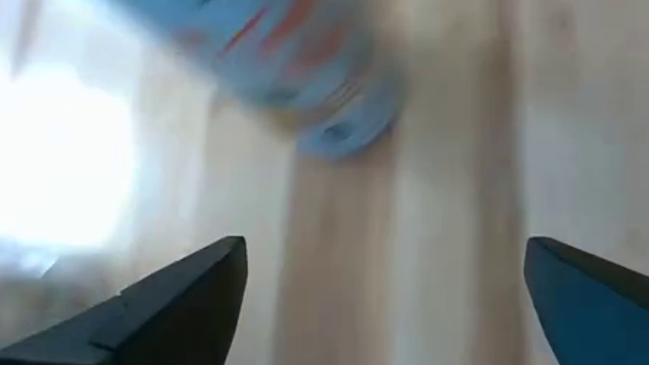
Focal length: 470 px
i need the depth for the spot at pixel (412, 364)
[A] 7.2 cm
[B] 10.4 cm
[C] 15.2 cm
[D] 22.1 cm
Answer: C
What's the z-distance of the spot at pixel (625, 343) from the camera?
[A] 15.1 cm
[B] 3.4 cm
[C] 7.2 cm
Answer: C
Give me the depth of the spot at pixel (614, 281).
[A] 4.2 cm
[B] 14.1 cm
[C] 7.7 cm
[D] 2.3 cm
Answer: C
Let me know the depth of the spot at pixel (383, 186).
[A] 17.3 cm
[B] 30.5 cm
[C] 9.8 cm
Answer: A
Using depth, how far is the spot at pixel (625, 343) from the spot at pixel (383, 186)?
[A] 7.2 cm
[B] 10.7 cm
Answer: B
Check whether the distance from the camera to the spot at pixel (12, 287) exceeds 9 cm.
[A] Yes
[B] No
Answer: A
